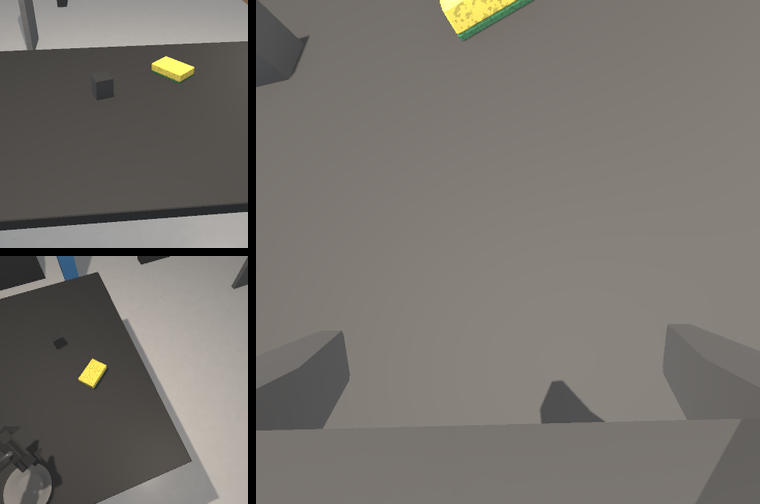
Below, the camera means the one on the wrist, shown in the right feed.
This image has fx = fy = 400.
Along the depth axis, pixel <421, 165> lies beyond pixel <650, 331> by 105 mm.
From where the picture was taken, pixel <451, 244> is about 260 mm away.
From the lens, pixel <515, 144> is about 269 mm away.
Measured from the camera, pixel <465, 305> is 240 mm away.
